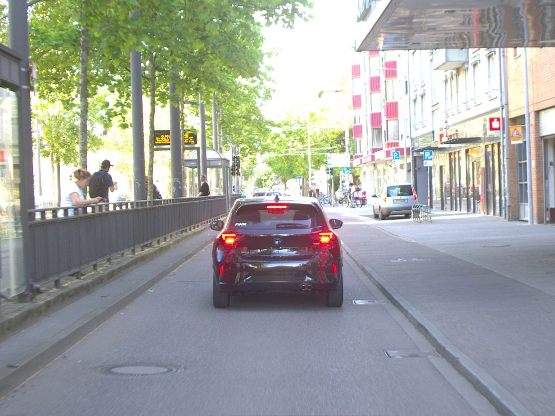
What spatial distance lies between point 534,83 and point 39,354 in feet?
113

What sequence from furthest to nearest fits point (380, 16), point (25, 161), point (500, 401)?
1. point (380, 16)
2. point (25, 161)
3. point (500, 401)

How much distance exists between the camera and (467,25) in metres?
22.1

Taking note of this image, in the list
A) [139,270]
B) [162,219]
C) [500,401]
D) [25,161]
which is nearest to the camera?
[500,401]

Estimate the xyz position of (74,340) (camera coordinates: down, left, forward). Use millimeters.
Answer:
(1289, 1991, 11671)

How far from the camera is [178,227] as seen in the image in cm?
2767

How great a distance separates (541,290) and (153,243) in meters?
8.86

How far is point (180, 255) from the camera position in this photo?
25980 millimetres

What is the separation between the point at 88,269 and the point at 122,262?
12.4 feet

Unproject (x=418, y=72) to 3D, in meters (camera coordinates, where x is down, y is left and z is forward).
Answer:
(-8.58, -8.99, 75.45)

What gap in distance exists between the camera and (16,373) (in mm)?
9591

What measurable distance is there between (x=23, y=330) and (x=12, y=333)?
409mm

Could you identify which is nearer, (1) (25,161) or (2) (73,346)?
(2) (73,346)

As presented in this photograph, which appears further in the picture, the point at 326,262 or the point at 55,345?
the point at 326,262

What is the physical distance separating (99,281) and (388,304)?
3983 mm

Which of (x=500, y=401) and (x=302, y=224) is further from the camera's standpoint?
(x=302, y=224)

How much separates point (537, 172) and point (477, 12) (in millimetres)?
24979

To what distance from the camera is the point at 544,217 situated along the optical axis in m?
41.2

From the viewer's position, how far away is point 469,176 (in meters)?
58.6

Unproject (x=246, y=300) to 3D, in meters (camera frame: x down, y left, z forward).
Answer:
(1.16, 0.40, 15.00)

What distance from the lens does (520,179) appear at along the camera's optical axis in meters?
45.3

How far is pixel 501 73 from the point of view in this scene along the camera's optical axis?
4899 centimetres

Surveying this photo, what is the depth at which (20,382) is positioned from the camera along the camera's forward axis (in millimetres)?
9198
